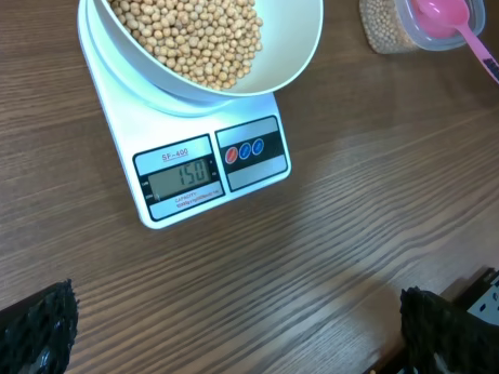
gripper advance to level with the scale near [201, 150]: 8 in
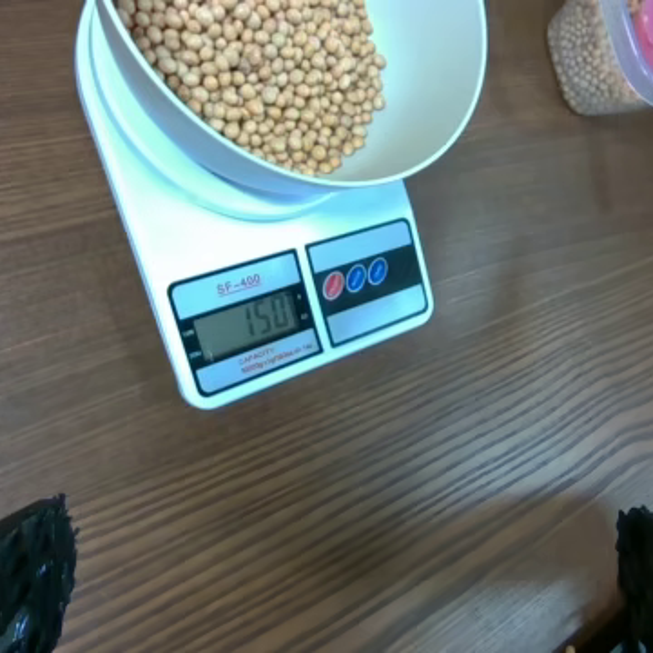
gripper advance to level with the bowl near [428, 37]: 10 in
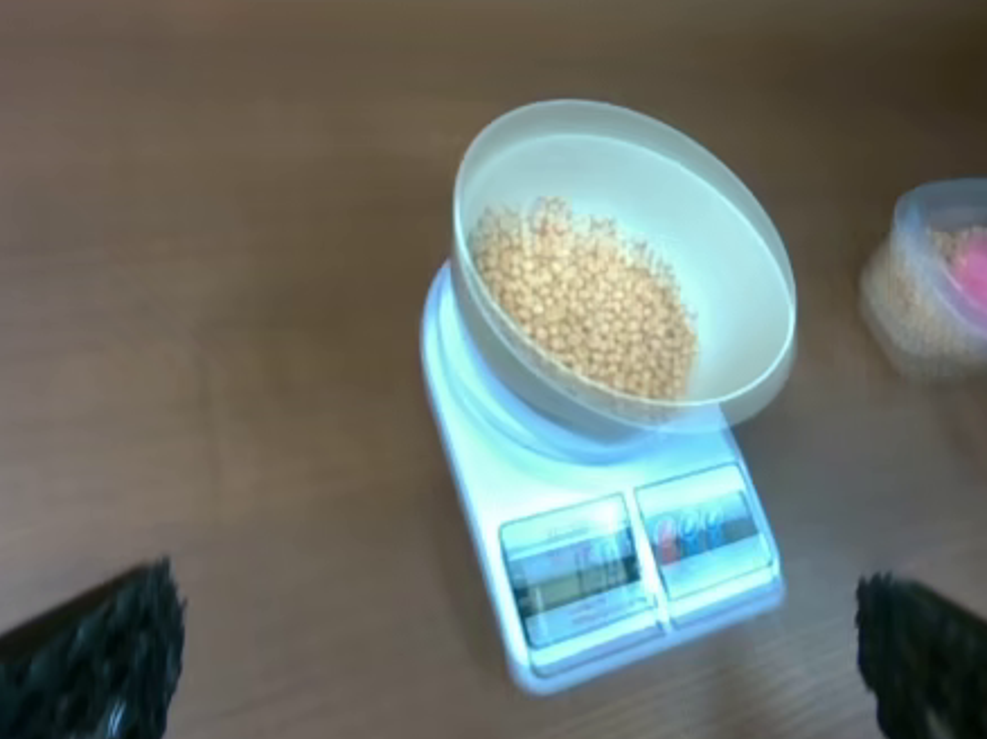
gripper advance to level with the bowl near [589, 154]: 12 in
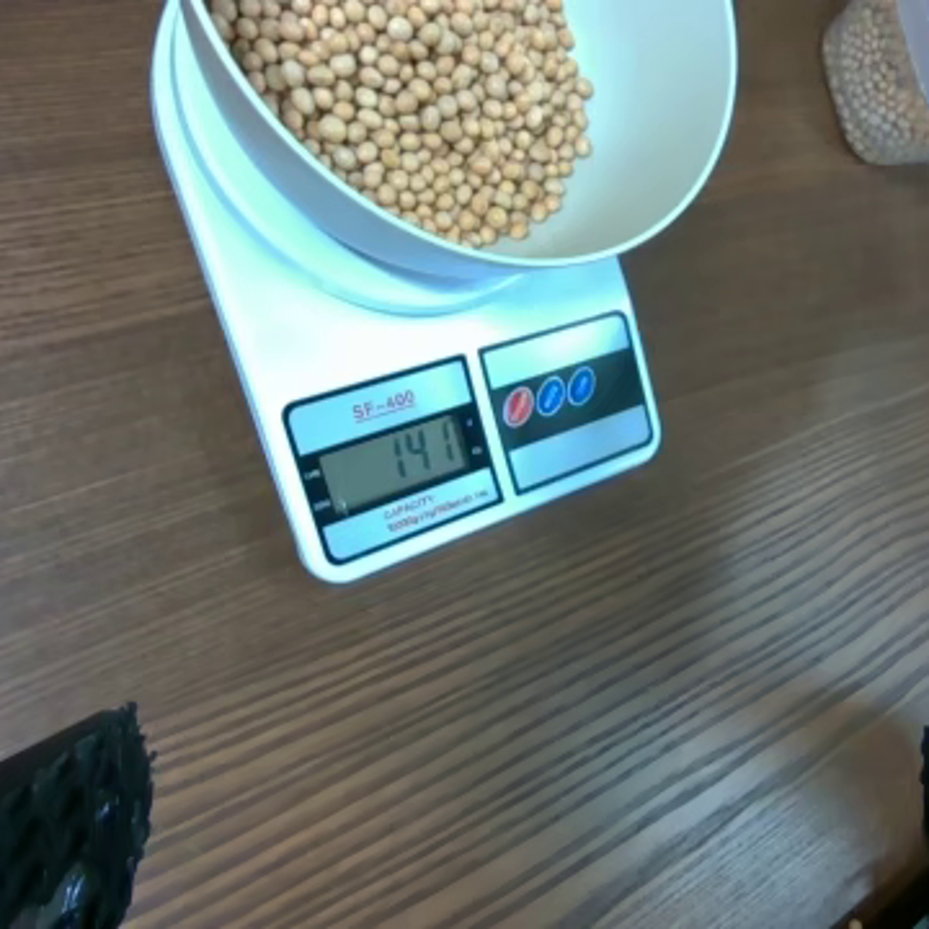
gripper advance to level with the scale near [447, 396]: 8 in
